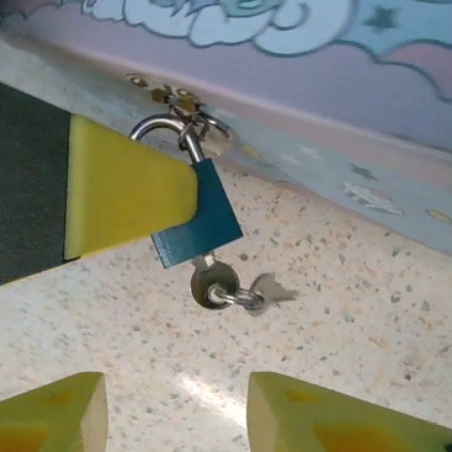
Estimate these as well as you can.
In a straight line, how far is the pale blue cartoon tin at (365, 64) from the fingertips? Distance is 7.2 cm.
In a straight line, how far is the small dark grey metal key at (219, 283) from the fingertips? Distance is 5.0 cm.
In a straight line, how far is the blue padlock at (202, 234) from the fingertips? Distance is 4.9 cm.
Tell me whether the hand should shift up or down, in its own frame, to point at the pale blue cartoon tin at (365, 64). It's up.
